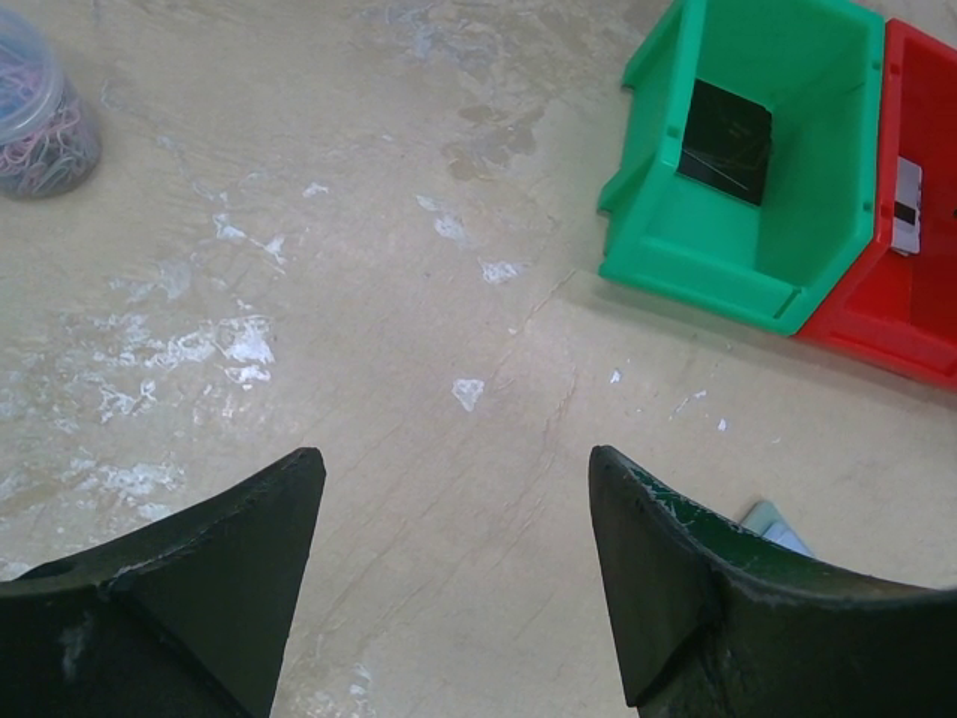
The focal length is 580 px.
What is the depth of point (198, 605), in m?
0.082
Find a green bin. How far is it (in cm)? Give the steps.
Position in the image: (802, 216)
Opposite edges: (623, 157), (875, 170)
Span in pixels = √((875 − 623)² + (170 − 157)²) = 252 px
True span ≈ 12.9 cm
Distance = focal length × true span ÷ span in pixels = 580 × 12.9 ÷ 252 = 29.7 cm
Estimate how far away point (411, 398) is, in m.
0.296
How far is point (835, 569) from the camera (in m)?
0.074
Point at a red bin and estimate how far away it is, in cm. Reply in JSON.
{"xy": [891, 320], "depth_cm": 32.1}
